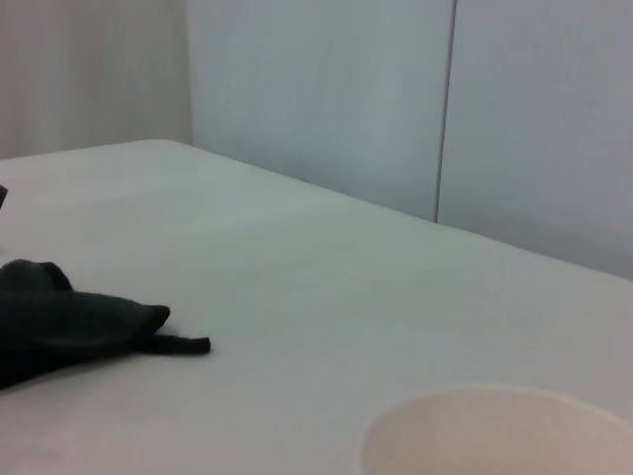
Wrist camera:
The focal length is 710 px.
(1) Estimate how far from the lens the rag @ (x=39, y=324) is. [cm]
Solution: 35.3 centimetres
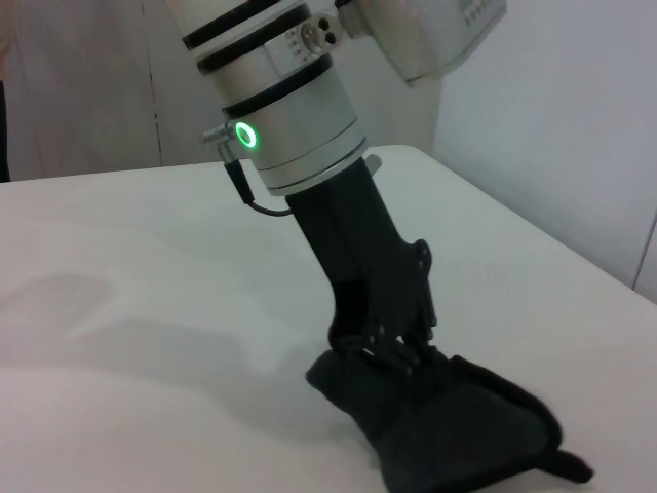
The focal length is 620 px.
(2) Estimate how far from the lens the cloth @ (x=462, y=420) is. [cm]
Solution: 34.6 centimetres
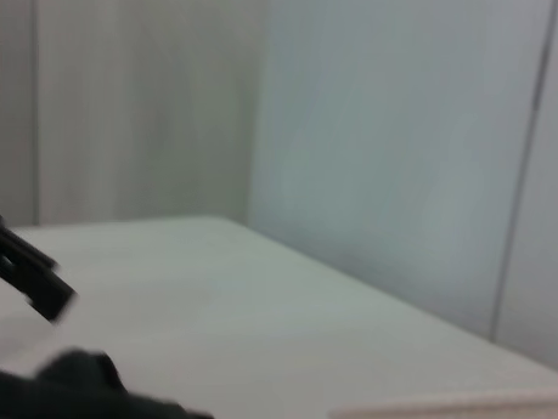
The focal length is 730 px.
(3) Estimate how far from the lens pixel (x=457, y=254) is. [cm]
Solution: 62.1 centimetres
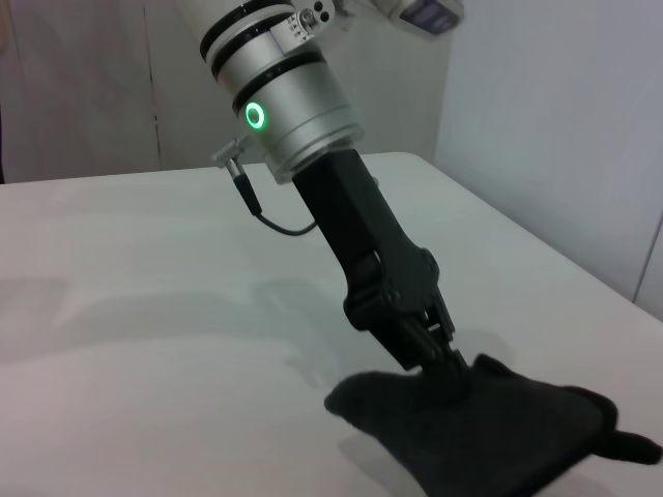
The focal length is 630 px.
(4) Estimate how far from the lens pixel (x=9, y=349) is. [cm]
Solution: 45.4 centimetres
